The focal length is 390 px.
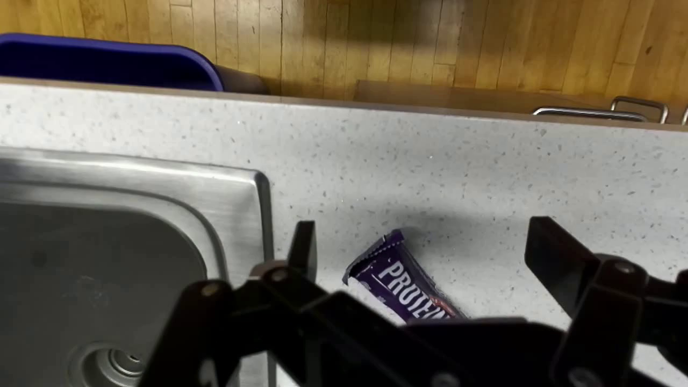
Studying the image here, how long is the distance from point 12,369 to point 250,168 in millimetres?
379

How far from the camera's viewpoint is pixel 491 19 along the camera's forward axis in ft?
3.33

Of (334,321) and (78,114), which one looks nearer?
(334,321)

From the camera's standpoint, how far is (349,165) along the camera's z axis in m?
0.26

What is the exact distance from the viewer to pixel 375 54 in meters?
1.06

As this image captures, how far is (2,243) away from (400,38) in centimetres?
94.5

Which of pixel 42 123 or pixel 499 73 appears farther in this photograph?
pixel 499 73

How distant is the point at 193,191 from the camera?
25.2 centimetres

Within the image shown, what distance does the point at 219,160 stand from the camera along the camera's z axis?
25.4 centimetres

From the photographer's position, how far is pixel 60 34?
1.08 m

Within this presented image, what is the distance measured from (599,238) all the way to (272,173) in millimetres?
226

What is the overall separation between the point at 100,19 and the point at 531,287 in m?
1.24

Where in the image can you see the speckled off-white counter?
(430, 156)

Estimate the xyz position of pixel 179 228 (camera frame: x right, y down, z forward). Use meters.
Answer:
(-0.111, 0.023, 0.262)

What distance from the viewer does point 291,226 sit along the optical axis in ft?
0.89

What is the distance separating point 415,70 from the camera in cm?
107.1

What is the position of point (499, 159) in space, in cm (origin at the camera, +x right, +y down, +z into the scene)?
(9.8, -2.2, 25.3)

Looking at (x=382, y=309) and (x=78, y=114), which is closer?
(x=78, y=114)
